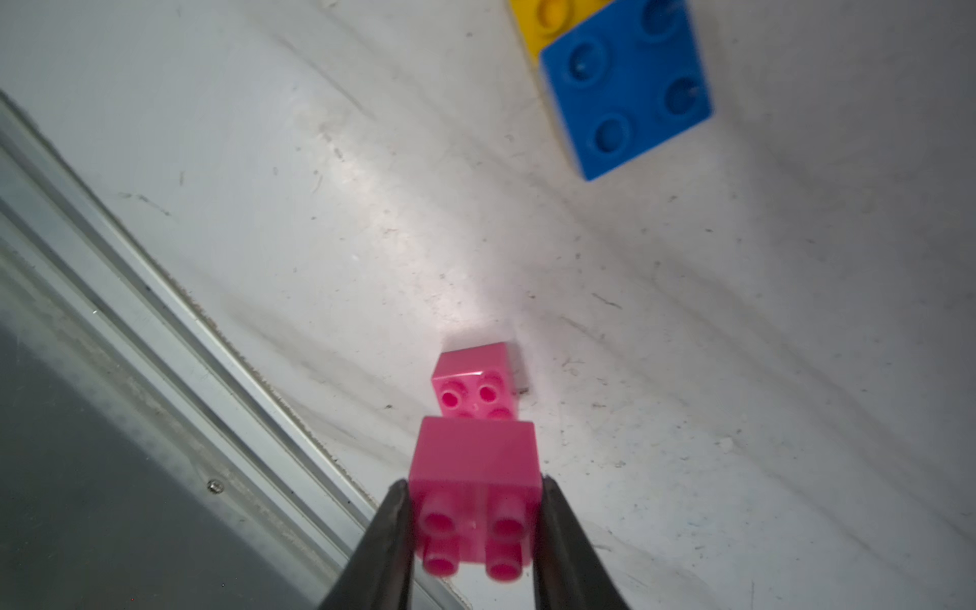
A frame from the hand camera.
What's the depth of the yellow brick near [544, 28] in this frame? approx. 0.090 meters
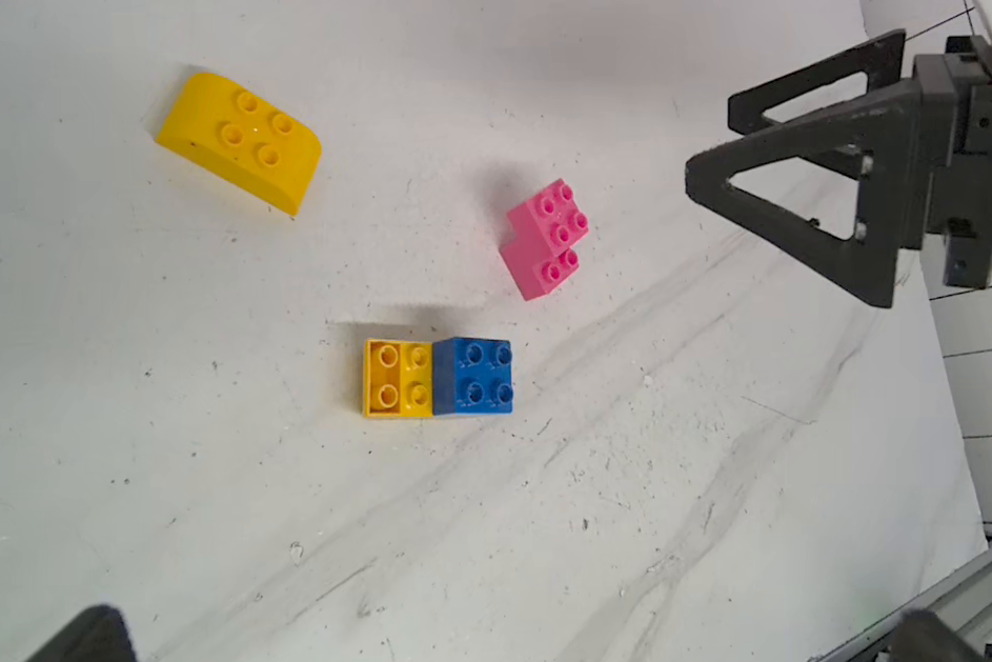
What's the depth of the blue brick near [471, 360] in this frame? approx. 0.319 meters
